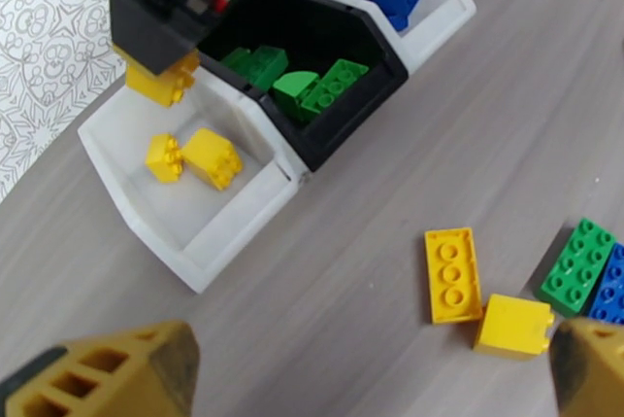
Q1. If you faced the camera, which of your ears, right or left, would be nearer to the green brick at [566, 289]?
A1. Left

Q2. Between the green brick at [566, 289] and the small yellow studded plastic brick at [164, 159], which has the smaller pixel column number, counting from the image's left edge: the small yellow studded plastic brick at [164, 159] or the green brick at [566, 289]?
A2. The small yellow studded plastic brick

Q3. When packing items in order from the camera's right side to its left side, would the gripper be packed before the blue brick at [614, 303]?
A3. No

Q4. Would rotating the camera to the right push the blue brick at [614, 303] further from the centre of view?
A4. No

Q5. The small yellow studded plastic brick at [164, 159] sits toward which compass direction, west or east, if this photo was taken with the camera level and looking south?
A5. East

